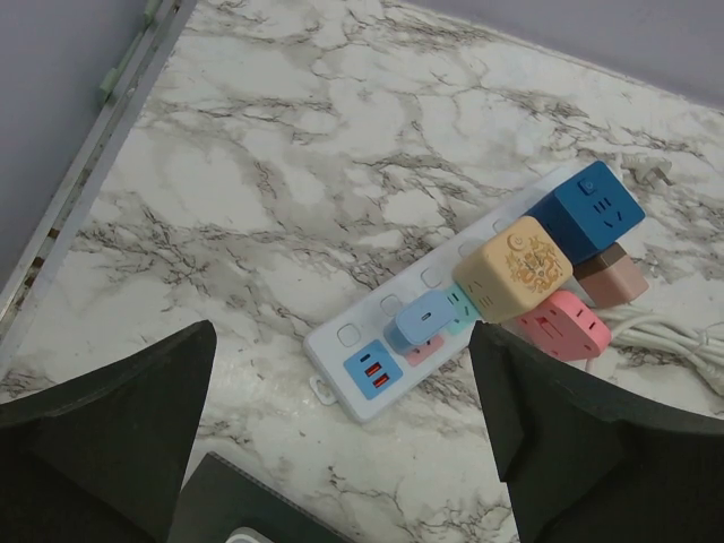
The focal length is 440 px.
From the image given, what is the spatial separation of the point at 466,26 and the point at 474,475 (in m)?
0.471

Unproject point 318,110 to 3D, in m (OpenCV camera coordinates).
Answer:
(-0.046, -0.163, 0.434)

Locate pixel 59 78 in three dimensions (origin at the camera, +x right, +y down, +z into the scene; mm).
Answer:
(-259, -168, 370)

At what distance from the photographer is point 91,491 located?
0.264ft

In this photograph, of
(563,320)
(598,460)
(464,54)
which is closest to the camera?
(598,460)

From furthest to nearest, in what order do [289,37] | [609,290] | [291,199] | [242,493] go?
[289,37] → [291,199] → [609,290] → [242,493]

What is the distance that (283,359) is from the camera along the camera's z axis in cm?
35.2

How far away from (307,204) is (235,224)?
0.065 m

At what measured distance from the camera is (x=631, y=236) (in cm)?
44.7

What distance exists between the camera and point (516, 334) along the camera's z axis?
0.390 metres

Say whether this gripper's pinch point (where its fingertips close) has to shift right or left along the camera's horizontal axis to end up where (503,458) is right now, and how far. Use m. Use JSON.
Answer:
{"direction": "right", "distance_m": 0.044}

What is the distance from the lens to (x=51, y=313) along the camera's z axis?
0.334 m

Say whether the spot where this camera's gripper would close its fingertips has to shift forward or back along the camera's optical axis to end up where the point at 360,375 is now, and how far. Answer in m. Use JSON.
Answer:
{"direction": "forward", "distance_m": 0.178}

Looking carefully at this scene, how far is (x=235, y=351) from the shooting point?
0.348m

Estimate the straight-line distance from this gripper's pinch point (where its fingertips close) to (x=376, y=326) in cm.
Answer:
19.3

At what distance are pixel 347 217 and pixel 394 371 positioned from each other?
0.147m

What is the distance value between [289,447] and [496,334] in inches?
9.85

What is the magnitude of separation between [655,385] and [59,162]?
0.573m

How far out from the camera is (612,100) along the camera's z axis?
505mm

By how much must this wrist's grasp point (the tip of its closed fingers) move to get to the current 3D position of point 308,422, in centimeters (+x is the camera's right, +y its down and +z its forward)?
(-3.7, 9.3, 19.1)

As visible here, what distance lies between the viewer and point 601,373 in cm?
39.3

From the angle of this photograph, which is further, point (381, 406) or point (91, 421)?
point (381, 406)

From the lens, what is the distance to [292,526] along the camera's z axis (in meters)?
0.293

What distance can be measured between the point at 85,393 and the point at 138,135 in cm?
37.4

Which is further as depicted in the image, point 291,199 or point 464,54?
point 464,54

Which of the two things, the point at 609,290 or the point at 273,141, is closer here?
the point at 609,290

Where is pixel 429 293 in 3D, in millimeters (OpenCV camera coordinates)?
(45, 12, 312)
